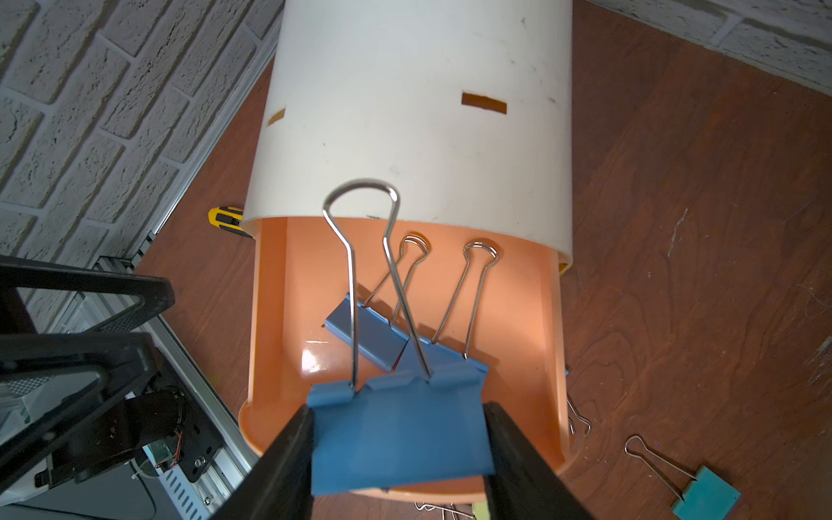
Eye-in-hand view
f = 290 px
- how much left or right till im lined up with the blue binder clip near <374, 445>
Measure in millimeters. No need to be exact.
- left by 8 millimetres
- camera to the blue binder clip near <374, 445> distance pls
Measure in millimeters. No need to be exact.
- about 77 millimetres
